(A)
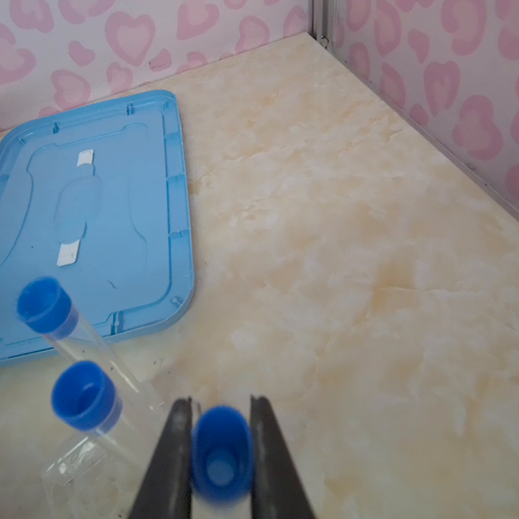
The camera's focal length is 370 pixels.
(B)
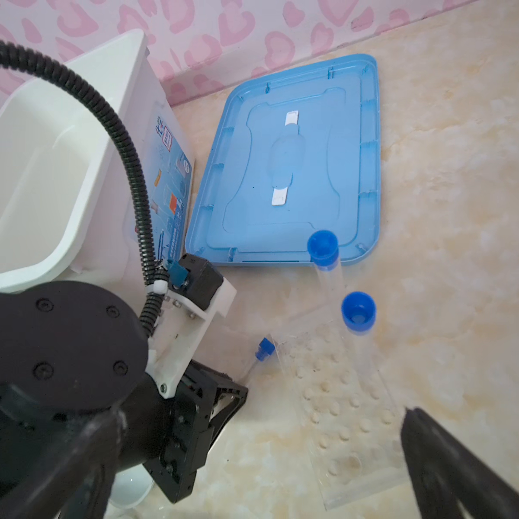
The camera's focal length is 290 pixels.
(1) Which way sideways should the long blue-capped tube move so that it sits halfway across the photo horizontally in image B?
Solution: left
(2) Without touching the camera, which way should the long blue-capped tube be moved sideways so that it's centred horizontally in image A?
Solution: right
